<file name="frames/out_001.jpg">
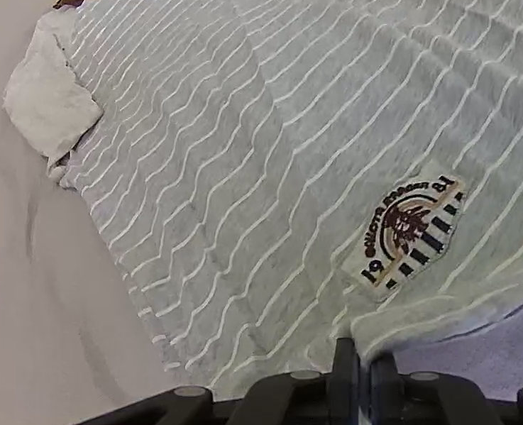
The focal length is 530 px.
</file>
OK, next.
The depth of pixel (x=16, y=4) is 651 millimetres.
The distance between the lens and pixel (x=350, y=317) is 242 millimetres.
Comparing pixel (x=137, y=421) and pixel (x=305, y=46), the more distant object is pixel (x=305, y=46).
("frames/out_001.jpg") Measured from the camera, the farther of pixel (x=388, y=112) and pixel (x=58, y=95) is pixel (x=58, y=95).
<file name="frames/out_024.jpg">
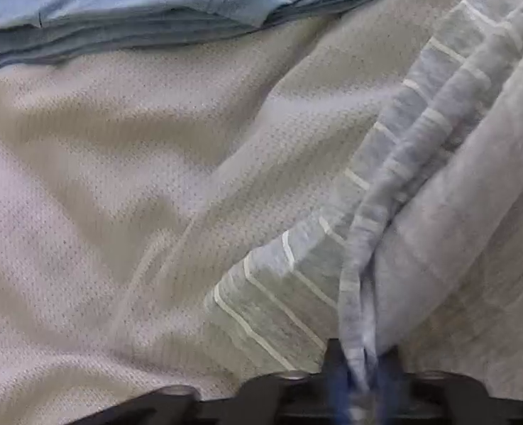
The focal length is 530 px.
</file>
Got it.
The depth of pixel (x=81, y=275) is 220 millimetres.
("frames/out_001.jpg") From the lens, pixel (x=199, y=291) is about 292 millimetres away.
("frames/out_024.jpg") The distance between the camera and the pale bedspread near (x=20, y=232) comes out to 228 millimetres.
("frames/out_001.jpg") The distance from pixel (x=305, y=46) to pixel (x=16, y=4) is 526 millimetres.
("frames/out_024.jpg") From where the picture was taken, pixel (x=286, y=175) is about 190 millimetres away.
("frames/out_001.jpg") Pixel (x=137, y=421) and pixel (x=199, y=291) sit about 206 millimetres from each other.
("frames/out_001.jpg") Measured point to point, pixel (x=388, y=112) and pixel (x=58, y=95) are 329 millimetres apart.
